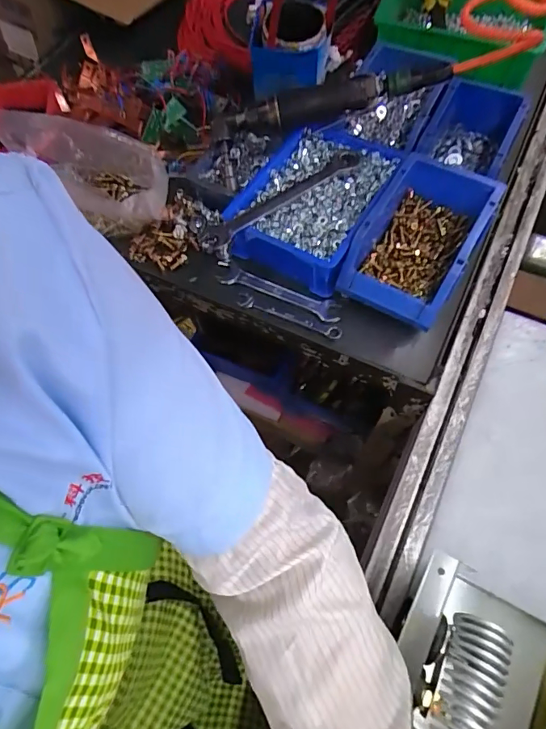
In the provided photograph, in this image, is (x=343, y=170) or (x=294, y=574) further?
(x=343, y=170)

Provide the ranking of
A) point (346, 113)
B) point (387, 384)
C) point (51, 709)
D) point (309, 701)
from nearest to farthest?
point (51, 709)
point (309, 701)
point (387, 384)
point (346, 113)

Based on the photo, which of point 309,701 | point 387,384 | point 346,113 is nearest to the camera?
point 309,701

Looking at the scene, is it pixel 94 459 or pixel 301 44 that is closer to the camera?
pixel 94 459

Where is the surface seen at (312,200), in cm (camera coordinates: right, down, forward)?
(4.6, -19.1, 53.7)

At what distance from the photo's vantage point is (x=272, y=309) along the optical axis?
52.9 cm

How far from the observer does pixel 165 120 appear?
630 mm

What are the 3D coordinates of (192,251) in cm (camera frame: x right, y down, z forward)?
(-10.0, -14.0, 57.1)

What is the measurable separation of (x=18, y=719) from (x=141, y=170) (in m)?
0.506

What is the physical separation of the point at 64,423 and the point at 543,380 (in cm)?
48.1

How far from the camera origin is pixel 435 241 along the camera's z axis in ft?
1.763

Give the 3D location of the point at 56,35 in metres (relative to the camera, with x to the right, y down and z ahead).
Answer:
(-0.357, -0.544, 0.759)

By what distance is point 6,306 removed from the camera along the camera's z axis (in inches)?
7.01

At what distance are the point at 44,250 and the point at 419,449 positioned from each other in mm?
388

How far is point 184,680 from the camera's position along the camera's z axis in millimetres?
468

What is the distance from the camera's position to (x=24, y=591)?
0.720 feet

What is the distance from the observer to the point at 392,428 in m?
0.595

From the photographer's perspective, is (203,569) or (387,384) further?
(387,384)

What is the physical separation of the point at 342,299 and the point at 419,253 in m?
0.108

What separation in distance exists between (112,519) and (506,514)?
0.364 m

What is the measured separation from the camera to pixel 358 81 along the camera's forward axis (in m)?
0.525

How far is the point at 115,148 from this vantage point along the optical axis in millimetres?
555

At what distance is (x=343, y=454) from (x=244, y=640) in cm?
55.7
